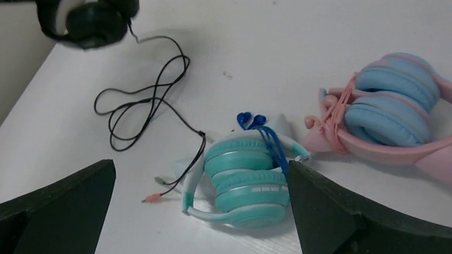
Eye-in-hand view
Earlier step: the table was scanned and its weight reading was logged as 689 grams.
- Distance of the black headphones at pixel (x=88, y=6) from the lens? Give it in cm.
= 42
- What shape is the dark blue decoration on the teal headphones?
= Like a small heart or bow
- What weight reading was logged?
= The logged weight reading was 689 grams.
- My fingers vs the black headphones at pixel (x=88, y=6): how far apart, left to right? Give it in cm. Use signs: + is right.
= -17
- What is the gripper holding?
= The gripper isn't holding anything.
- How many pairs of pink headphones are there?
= There is one pair of pink headphones.
